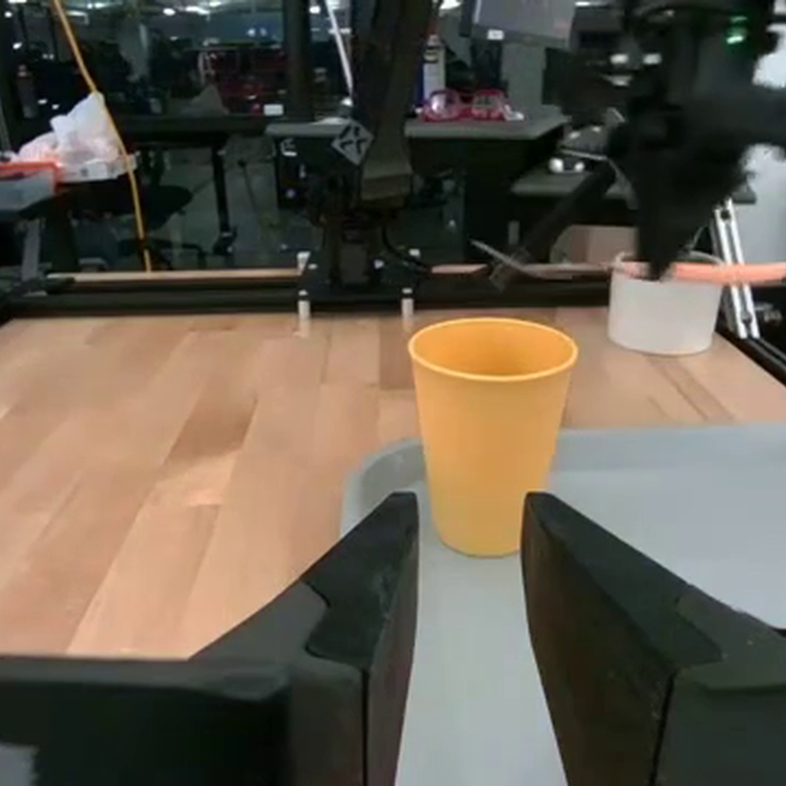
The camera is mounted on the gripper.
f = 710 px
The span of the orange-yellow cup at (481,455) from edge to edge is 7 centimetres.
